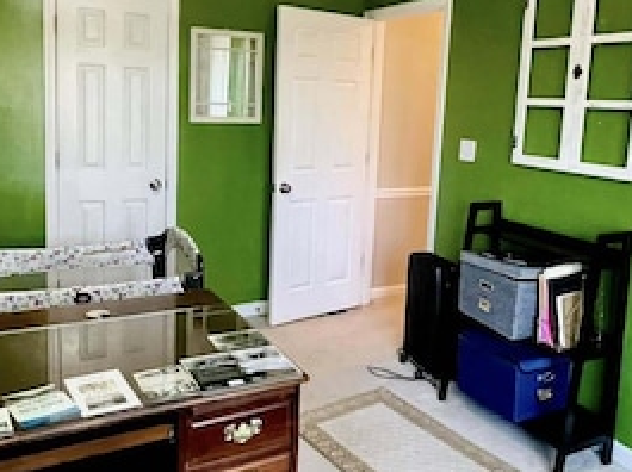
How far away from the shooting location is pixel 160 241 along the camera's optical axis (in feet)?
9.68

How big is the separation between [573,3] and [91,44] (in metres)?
2.56

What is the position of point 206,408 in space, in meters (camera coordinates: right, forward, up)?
(-0.27, 1.55, -0.41)

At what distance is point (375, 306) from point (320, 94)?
5.42 feet

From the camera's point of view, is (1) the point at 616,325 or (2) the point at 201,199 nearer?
(1) the point at 616,325

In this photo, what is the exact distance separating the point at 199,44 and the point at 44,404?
8.97 feet

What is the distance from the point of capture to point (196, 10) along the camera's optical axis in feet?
11.9

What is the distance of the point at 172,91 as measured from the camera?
365cm

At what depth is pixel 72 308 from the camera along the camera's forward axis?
2140 mm

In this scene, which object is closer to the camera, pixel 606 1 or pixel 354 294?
pixel 606 1

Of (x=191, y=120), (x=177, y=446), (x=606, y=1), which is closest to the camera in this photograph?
(x=177, y=446)

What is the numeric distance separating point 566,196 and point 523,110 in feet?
1.62

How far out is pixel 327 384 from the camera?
3298 mm

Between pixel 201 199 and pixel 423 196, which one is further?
pixel 423 196

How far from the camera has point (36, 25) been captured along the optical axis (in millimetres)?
3245

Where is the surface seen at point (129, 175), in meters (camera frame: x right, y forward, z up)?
(-1.11, 3.66, 0.39)

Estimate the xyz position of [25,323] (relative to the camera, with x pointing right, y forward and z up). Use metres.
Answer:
(-0.91, 1.97, -0.26)

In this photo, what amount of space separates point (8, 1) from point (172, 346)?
2.39 metres

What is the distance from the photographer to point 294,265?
410 cm

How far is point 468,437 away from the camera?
285 centimetres

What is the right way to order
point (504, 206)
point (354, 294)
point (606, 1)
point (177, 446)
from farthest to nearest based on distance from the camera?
point (354, 294) > point (504, 206) > point (606, 1) > point (177, 446)

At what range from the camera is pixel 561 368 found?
2.65 meters

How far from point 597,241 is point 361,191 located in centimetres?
199
